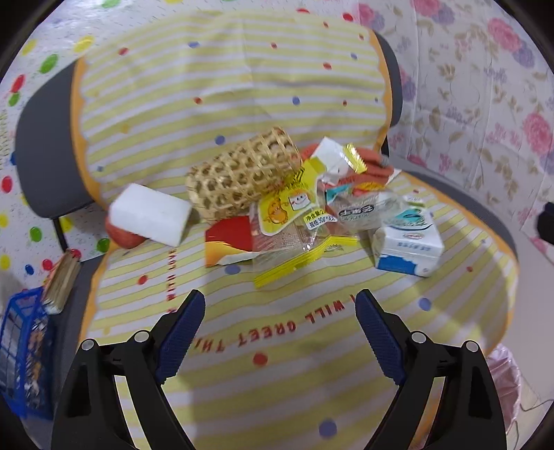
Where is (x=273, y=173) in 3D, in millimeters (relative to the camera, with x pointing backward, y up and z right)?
(-238, 71, -7)

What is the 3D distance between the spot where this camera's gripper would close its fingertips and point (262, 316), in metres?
0.043

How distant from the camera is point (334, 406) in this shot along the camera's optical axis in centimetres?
10.7

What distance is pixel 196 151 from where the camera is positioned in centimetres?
27.3

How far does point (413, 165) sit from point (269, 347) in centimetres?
70.2

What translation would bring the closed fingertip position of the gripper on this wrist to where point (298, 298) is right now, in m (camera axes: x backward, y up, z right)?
(-0.042, -0.017, 0.017)

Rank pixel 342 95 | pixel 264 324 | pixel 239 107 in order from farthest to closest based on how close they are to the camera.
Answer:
1. pixel 342 95
2. pixel 239 107
3. pixel 264 324

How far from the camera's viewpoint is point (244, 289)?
0.183 m

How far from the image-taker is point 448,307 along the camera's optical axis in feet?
0.491

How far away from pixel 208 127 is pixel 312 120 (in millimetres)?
173

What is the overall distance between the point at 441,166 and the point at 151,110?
72.3cm

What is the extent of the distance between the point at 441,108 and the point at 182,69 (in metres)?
0.642

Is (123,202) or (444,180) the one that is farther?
(444,180)

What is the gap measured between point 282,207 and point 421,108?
0.603m

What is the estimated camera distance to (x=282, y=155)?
23.0 cm

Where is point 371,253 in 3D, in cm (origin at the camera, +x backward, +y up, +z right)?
(-21.4, -1.8, 9.9)

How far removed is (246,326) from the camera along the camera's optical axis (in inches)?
6.01

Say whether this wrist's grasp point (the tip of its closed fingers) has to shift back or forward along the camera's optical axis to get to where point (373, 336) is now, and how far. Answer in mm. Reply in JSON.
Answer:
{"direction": "back", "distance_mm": 45}

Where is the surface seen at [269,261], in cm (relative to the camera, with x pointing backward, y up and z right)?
(-19.2, -2.3, -0.8)

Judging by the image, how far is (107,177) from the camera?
0.236 metres

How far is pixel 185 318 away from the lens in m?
0.086

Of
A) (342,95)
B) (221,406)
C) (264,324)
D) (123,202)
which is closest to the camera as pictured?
(221,406)

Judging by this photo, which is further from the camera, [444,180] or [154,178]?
[444,180]

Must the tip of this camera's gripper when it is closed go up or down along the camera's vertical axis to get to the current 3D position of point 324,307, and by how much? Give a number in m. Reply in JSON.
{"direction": "down", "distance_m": 0.022}

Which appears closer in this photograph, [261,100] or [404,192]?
[261,100]

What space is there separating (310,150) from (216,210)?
0.178m

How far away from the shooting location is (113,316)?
16.9cm
